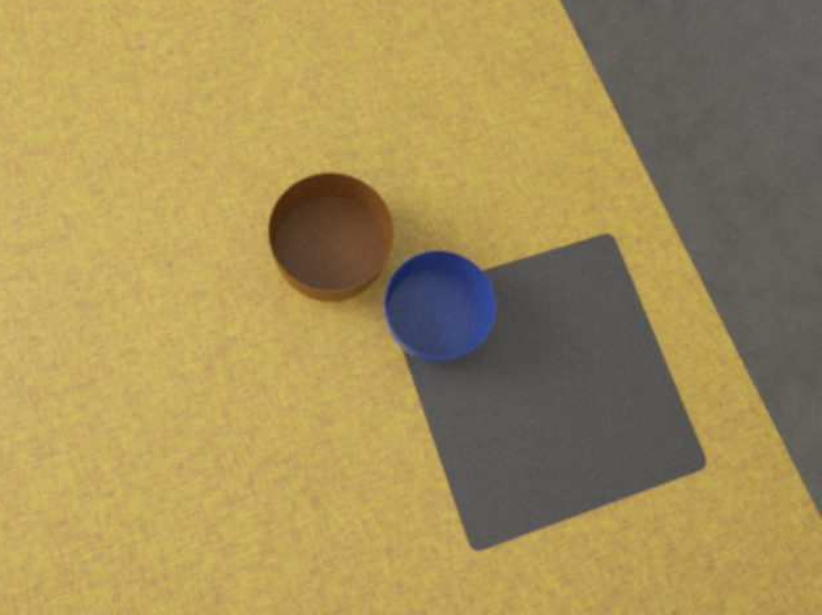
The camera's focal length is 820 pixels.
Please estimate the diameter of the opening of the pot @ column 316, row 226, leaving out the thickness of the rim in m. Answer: 0.124 m.
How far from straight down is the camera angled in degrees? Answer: 16 deg.
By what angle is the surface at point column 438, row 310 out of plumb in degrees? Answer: 90 deg.
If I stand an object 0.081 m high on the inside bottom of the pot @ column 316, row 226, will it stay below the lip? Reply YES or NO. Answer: NO.
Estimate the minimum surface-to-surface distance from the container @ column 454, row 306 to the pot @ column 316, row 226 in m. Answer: 0.012 m.
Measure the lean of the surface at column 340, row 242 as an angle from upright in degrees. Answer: 90 deg.
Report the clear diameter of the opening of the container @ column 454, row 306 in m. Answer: 0.110 m.
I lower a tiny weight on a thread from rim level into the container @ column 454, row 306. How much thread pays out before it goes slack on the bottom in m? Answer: 0.046 m.
